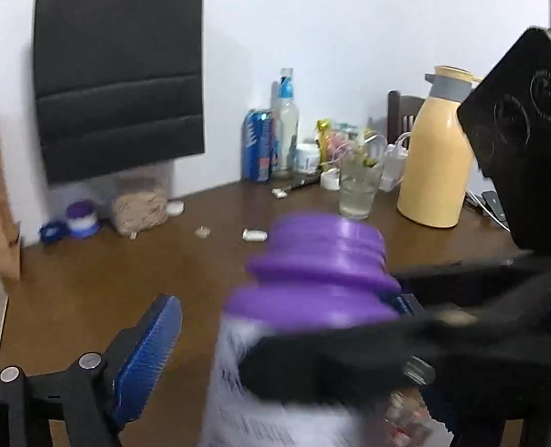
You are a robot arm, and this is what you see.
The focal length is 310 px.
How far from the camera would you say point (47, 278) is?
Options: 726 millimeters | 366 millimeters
366 millimeters
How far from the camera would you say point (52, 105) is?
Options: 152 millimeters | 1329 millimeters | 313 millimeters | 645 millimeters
313 millimeters
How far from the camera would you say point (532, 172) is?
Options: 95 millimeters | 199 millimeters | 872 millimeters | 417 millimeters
95 millimeters
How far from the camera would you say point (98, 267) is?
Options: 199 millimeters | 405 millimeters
405 millimeters
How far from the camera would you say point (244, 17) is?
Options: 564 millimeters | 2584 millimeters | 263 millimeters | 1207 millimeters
564 millimeters
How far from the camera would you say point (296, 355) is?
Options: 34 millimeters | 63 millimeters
63 millimeters
